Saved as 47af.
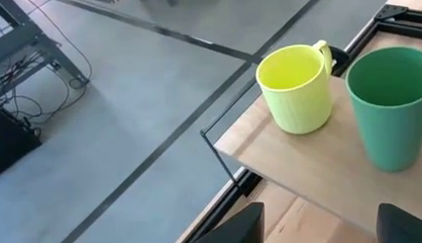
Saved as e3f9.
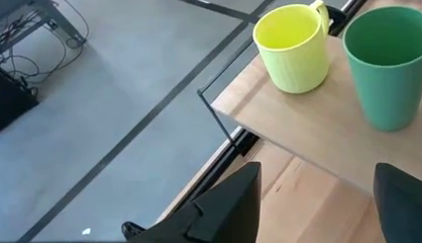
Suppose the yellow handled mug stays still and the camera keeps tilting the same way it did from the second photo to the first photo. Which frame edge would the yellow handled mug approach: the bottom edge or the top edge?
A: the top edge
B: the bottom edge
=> B
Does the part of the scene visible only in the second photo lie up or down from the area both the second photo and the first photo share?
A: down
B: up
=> A
